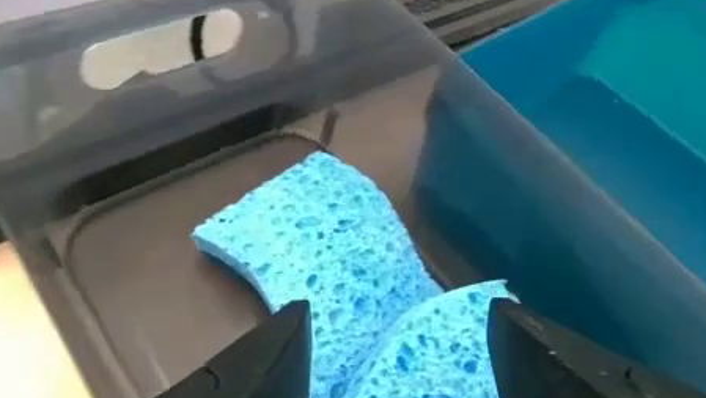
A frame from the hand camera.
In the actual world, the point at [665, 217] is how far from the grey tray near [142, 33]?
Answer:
25.6 cm
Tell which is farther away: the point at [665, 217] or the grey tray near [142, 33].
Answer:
the point at [665, 217]
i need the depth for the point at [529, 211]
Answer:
16.6 cm
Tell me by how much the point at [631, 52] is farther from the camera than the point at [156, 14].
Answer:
12.6 cm
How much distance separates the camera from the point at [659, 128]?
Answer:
29.5 cm
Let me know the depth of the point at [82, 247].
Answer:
18.8 cm
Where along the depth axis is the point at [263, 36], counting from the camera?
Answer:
19.3 cm
